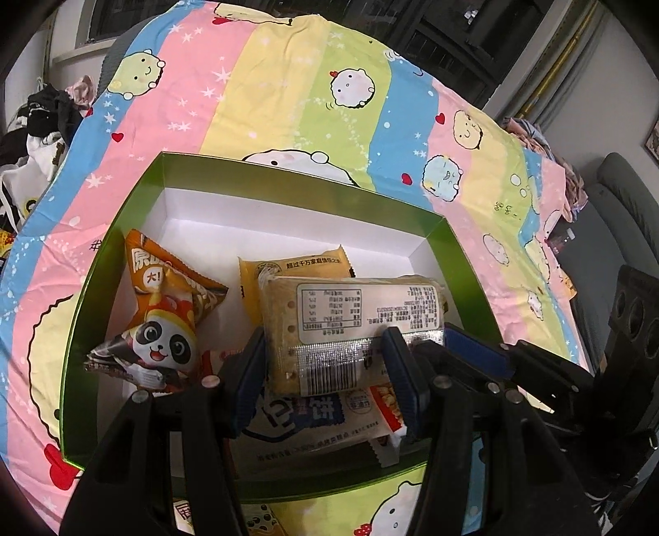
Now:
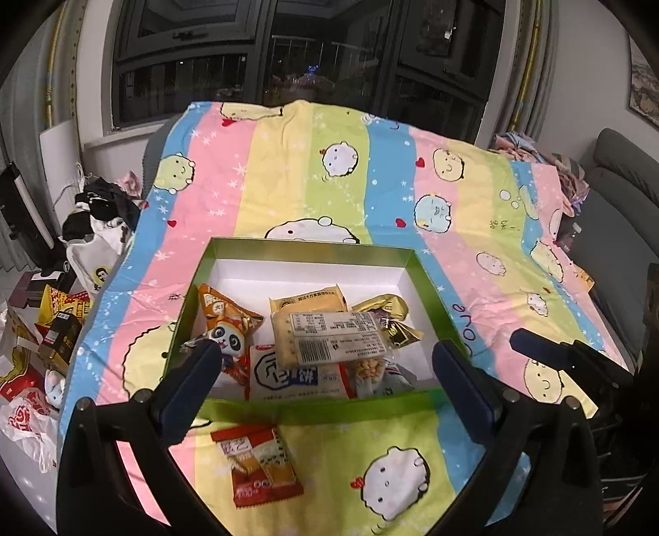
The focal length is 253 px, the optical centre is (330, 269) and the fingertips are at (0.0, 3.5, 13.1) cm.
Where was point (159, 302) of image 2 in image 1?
[77, 253]
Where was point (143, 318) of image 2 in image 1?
[54, 281]
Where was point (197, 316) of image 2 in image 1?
[120, 288]
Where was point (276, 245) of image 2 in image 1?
[259, 176]
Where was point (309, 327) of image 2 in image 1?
[331, 321]
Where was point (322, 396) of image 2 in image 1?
[355, 440]
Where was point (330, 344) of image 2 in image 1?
[360, 358]
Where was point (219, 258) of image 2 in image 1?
[169, 187]
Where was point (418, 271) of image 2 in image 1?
[450, 248]
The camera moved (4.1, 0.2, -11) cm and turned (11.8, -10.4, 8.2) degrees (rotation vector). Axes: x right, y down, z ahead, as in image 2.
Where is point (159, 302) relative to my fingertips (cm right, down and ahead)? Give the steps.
Match in image 1: (77, 253)
Lens distortion: too large to triangulate
Estimated depth ≈ 26.7 cm
Right of the camera ≈ -21.8 cm
Down from the camera ≈ 4.2 cm
From the fingertips = (right, down, depth) - fingertips = (-21.8, 4.2, 26.7) - (0.0, 3.5, 13.1) = (-21.8, 0.7, 13.6) cm
Between the fingers? no
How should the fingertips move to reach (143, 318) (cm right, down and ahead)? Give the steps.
Match in image 1: (54, 281)
Lens distortion: large, but it has little effect on this depth
Corrected for the turn = (54, 281) rotated by (-11.8, 10.4, -8.2) degrees = (137, 361)
Parallax in y = 361 - 318 = 43 px
Pixels from centre = 361 - 269 = 92 px
Depth = (focal length * move down - pixels from centre * move ahead) / parallax = (253 * 0.2 - 92 * (-11)) / 43 = (50.6 - (-1012)) / 43 = 1062.6 / 43 = 24.7 cm
Right of the camera ≈ -23.2 cm
Down from the camera ≈ 6.1 cm
From the fingertips = (right, down, depth) - fingertips = (-23.2, 6.1, 24.7) - (0.0, 3.5, 13.1) = (-23.2, 2.6, 11.6) cm
Between the fingers? no
